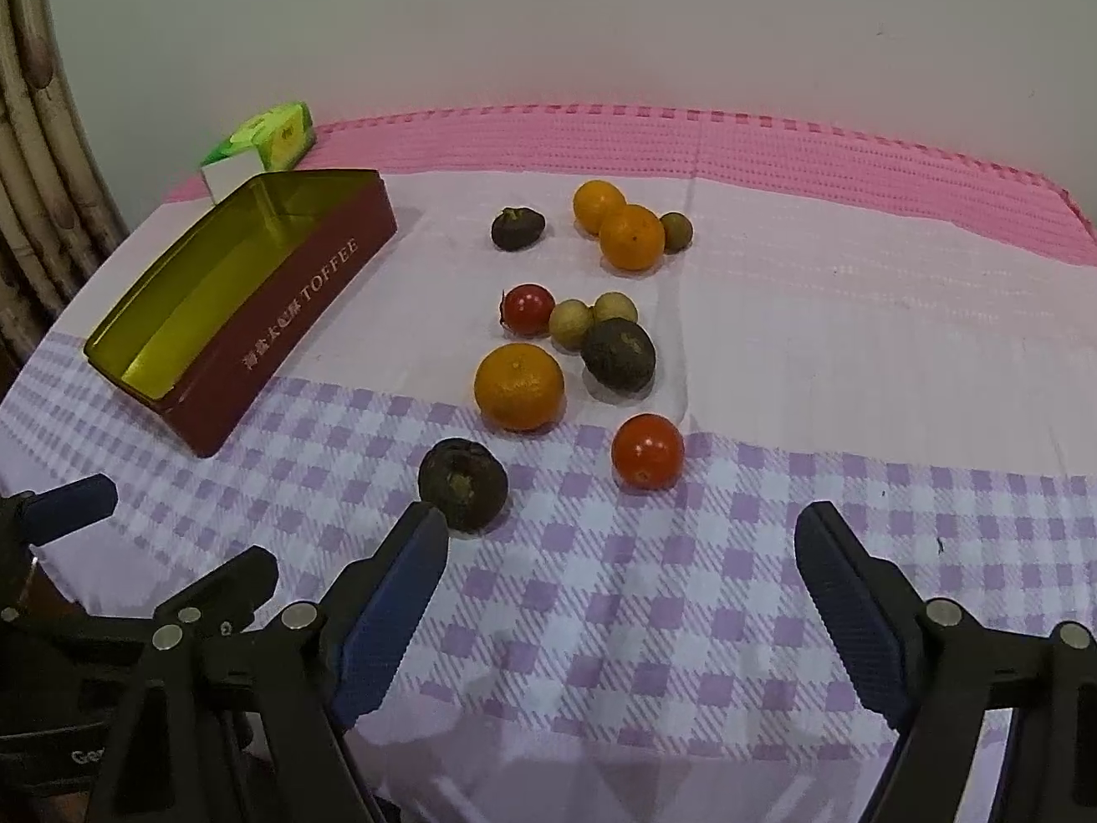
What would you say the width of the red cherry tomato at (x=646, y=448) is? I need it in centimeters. The red cherry tomato at (x=646, y=448) is approximately 2.9 cm in width.
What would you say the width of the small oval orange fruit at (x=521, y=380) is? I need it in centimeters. The small oval orange fruit at (x=521, y=380) is approximately 4.1 cm in width.
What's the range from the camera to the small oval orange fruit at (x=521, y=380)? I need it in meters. The estimated depth of the small oval orange fruit at (x=521, y=380) from the camera is 0.225 m.
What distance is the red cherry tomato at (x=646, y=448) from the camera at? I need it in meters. In camera coordinates, the red cherry tomato at (x=646, y=448) has a depth of 0.208 m.
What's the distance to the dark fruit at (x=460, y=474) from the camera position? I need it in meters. The dark fruit at (x=460, y=474) sits 0.198 m from the camera.
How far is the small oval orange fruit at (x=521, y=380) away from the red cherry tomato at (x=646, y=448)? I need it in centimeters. The vector from the small oval orange fruit at (x=521, y=380) to the red cherry tomato at (x=646, y=448) has a length of 6.3 cm.
